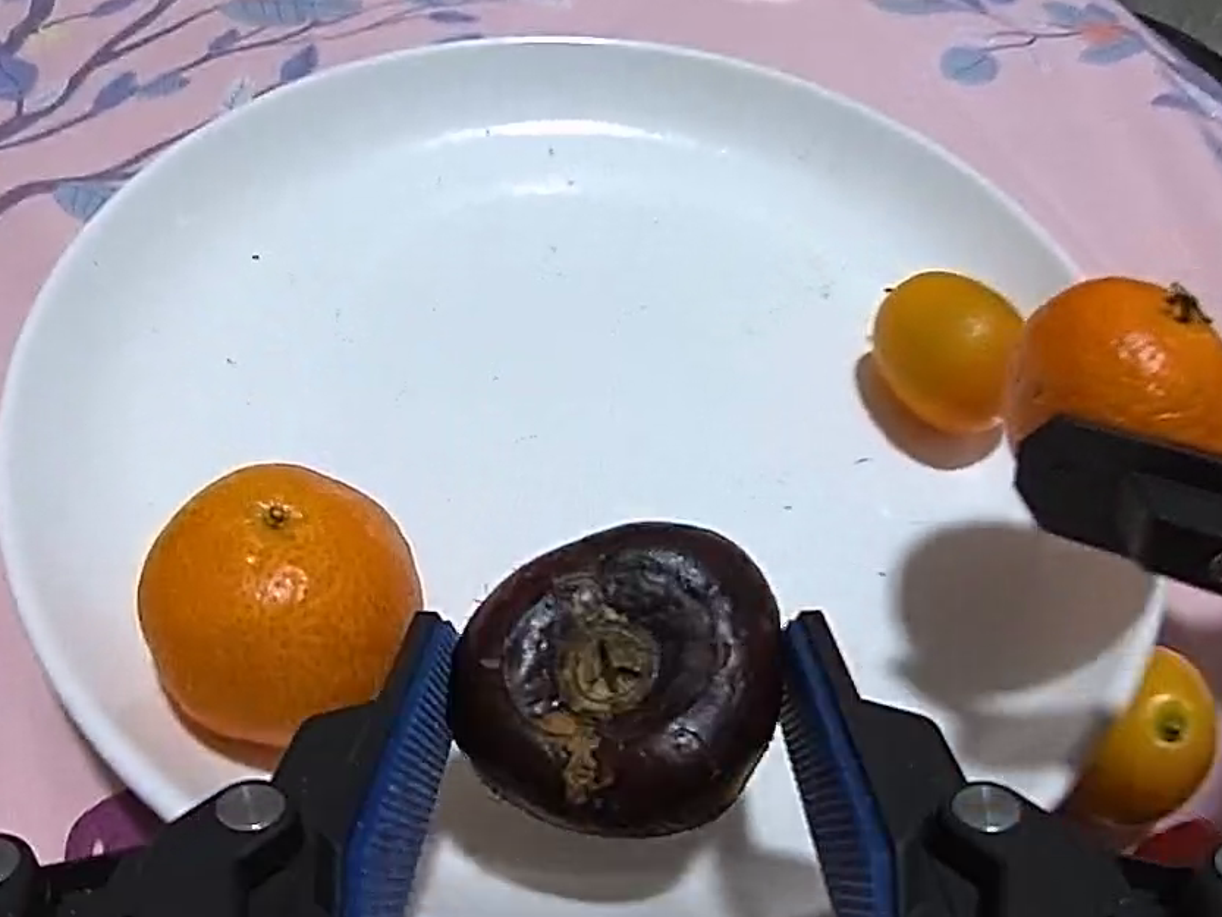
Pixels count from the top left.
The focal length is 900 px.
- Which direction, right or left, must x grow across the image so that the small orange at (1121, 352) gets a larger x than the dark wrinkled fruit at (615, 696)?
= right
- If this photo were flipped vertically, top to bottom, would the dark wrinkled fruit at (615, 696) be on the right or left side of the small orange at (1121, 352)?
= left
